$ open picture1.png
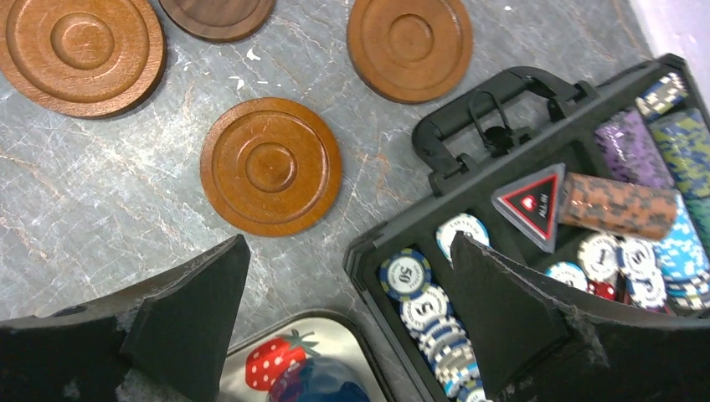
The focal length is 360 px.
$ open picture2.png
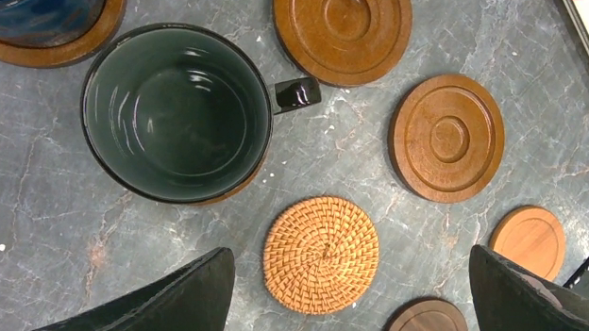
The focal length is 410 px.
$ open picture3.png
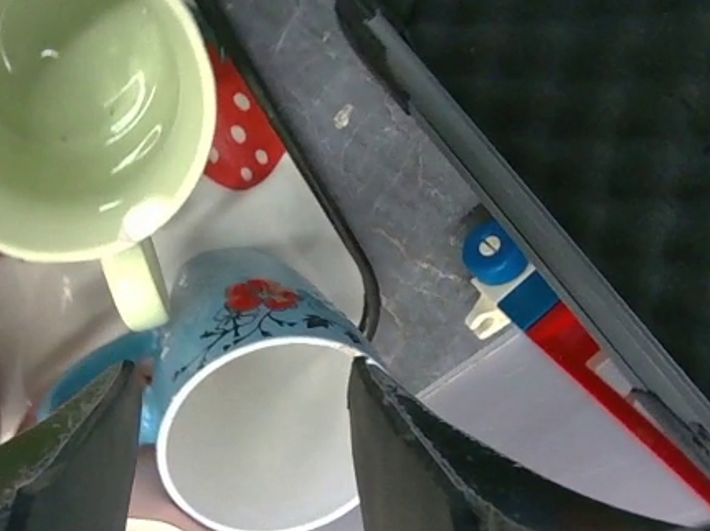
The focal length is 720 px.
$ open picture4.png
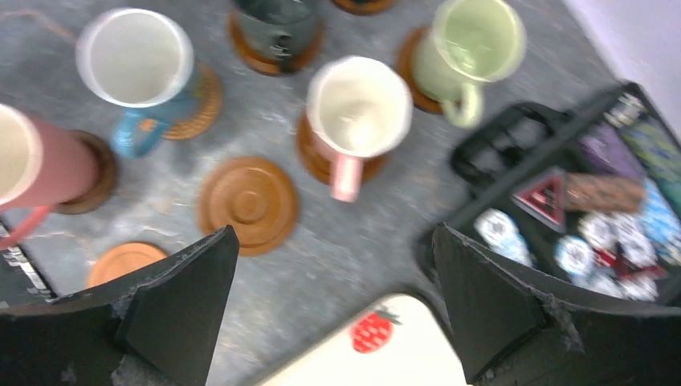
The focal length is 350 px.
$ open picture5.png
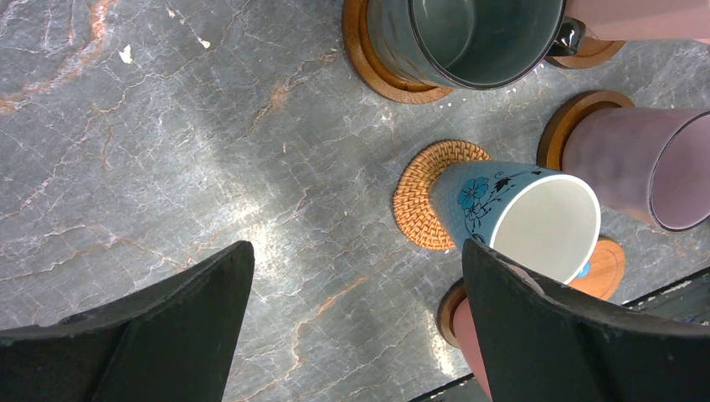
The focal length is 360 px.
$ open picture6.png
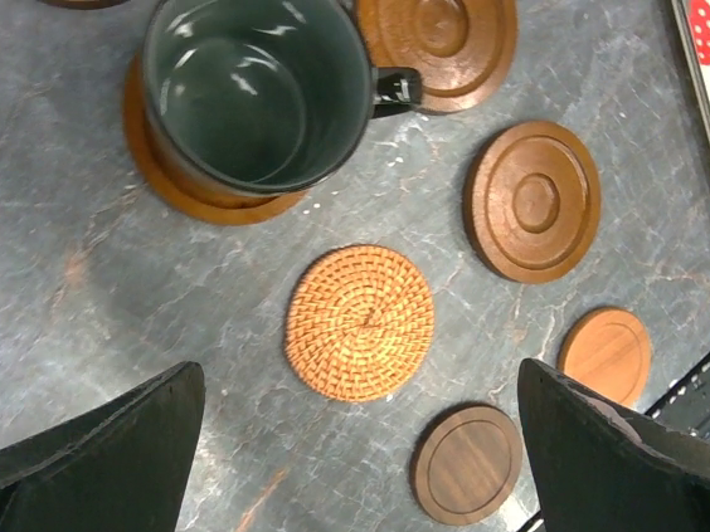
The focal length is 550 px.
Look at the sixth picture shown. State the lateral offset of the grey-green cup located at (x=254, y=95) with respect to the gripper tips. 5.5 centimetres to the left
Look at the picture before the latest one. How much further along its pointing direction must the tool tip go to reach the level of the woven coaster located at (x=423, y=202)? 11.5 centimetres
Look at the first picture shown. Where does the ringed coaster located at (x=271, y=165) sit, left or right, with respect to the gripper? left
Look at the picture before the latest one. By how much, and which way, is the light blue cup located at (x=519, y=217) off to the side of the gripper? 11.3 centimetres to the right
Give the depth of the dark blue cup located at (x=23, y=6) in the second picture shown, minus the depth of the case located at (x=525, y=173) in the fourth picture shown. -19.3 centimetres
